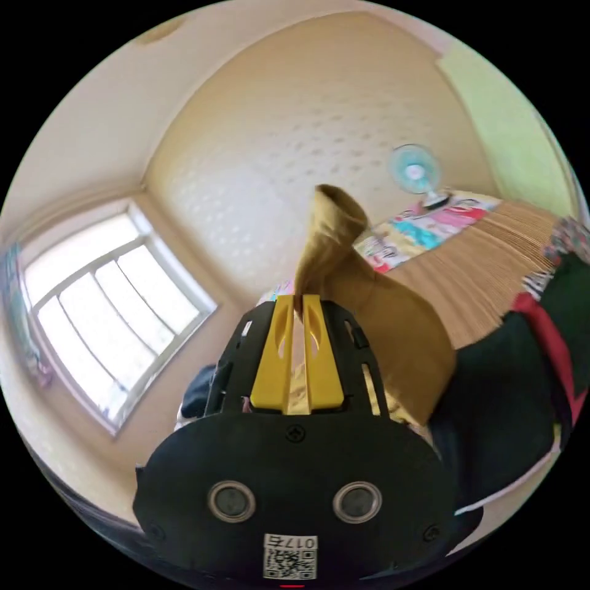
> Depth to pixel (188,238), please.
1959 millimetres.
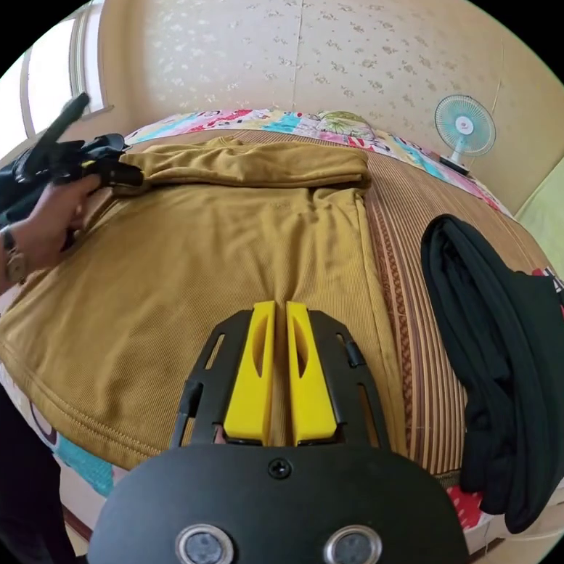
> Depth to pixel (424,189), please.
471 millimetres.
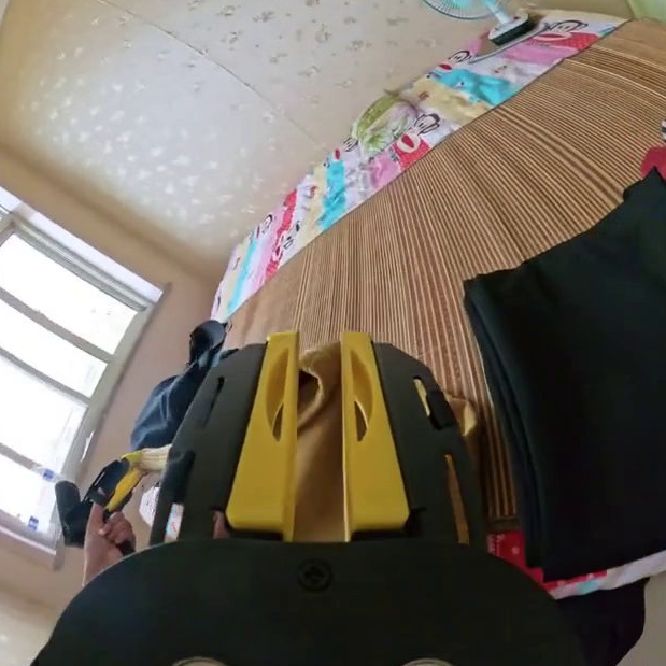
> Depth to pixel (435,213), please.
632 millimetres.
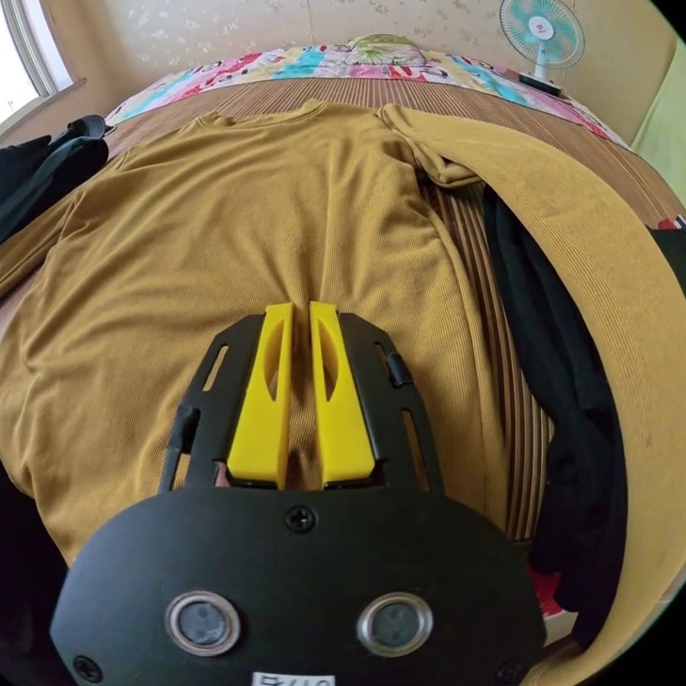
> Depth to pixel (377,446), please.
70 millimetres.
